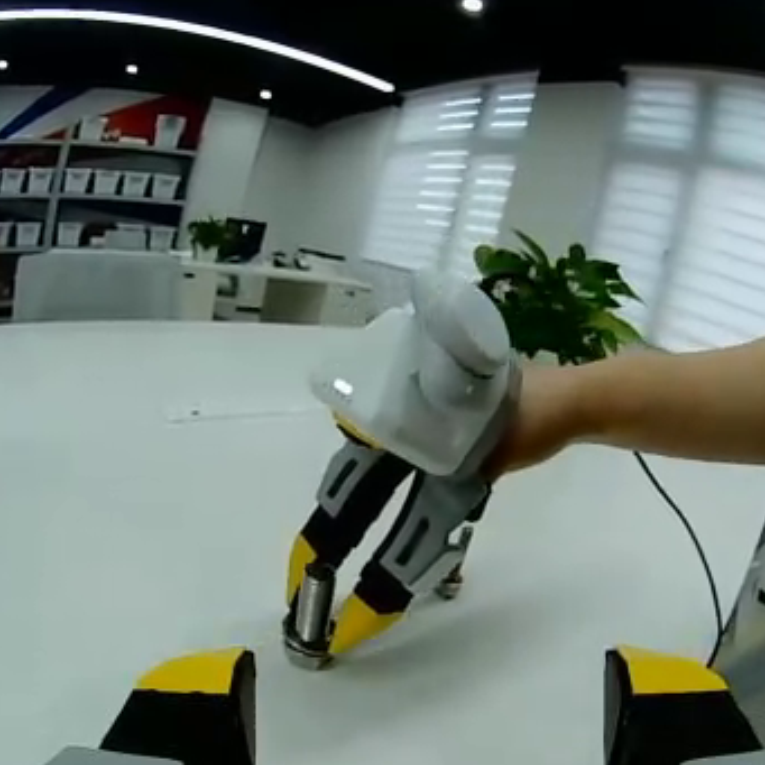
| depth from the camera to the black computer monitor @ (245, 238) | 118.0in |
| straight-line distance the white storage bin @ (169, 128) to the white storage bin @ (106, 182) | 31.7in |
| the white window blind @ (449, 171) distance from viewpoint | 124.2in |
